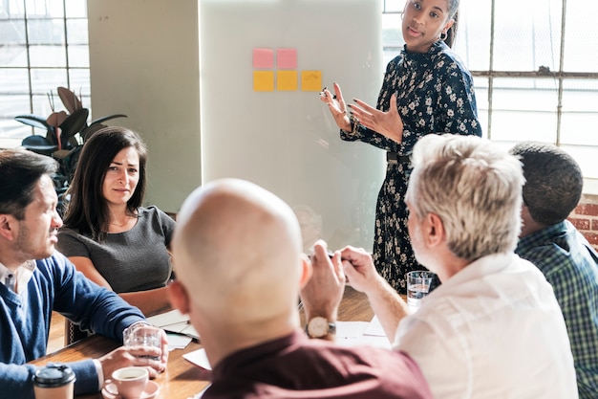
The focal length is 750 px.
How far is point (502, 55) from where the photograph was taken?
4.09 meters

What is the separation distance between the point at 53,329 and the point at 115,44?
177cm

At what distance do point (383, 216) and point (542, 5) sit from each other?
144 cm

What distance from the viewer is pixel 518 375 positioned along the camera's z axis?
1401 millimetres

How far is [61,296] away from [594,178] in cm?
284

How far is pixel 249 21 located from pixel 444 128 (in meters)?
1.55

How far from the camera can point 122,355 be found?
190cm

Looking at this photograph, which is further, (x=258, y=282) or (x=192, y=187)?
(x=192, y=187)

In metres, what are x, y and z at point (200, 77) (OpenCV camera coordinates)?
(-0.59, -0.73, 4.50)

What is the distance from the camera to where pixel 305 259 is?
1196 millimetres

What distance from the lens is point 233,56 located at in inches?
173

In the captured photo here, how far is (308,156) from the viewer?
4336 mm

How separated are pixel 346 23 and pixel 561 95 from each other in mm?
1219

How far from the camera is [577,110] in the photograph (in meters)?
3.97

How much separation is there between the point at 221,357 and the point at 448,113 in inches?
93.9

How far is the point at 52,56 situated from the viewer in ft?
17.5

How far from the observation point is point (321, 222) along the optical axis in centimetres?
438

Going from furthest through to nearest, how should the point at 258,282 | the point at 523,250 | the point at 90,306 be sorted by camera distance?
the point at 90,306 > the point at 523,250 > the point at 258,282

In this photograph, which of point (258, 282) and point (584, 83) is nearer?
point (258, 282)

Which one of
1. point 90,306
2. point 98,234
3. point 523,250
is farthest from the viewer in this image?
point 98,234

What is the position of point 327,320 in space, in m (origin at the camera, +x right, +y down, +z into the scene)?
(0.06, 0.26, 1.60)

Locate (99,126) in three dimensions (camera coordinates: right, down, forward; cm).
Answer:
(-120, -44, 454)

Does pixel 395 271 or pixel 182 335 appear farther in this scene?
pixel 395 271
